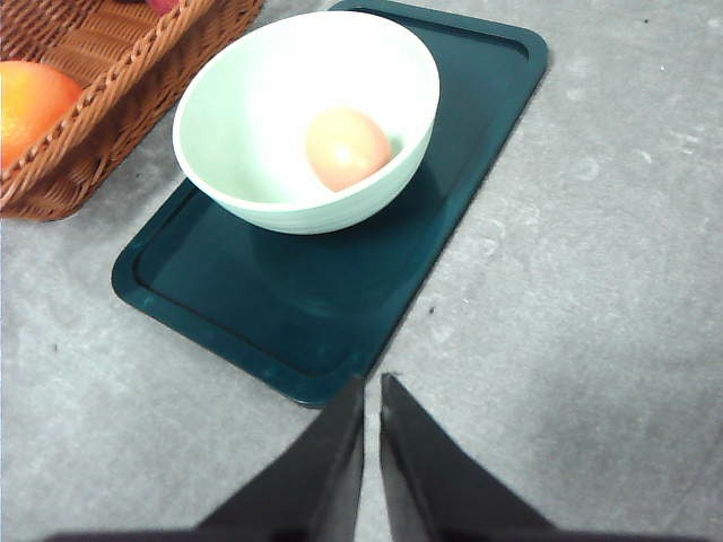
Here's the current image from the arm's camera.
the point at column 582, row 42 depth value: 12.7 in
the point at column 491, row 356 camera depth: 9.4 in
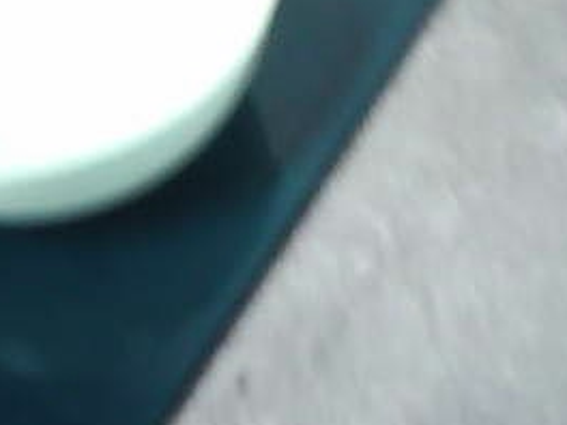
the point at column 267, row 331 depth value: 10.0 in
the point at column 520, row 104 camera depth: 11.5 in
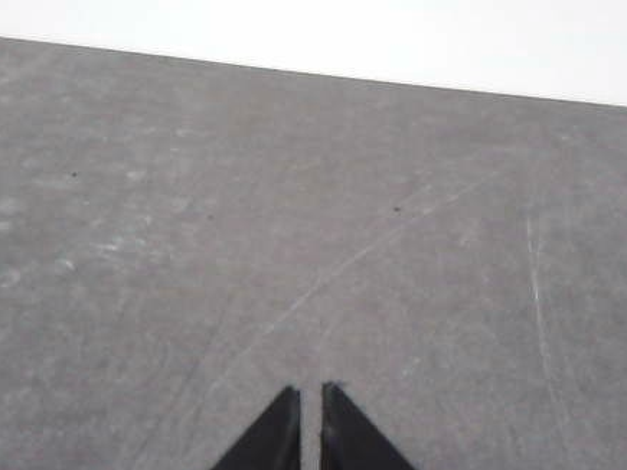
the point at column 108, row 16 depth value: 26.6 in
the point at column 596, row 191 camera depth: 20.8 in
